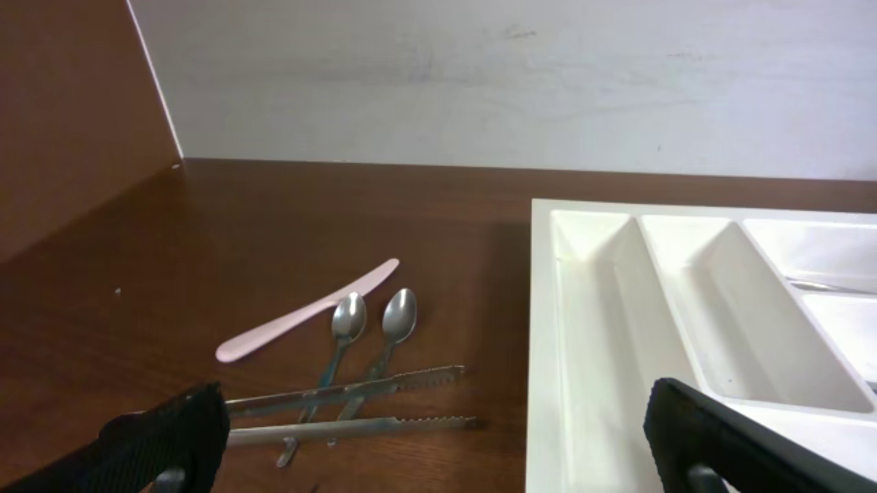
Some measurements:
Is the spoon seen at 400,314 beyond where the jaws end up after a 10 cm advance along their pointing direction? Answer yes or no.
Yes.
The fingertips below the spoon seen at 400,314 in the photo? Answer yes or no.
Yes.
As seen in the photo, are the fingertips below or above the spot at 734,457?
The fingertips appear above the spot at 734,457 in the photo.
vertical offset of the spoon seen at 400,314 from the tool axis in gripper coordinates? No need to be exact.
It's 0.13 m down in the gripper's frame.
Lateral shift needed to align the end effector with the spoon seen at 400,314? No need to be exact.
Should be 0.03 m left.
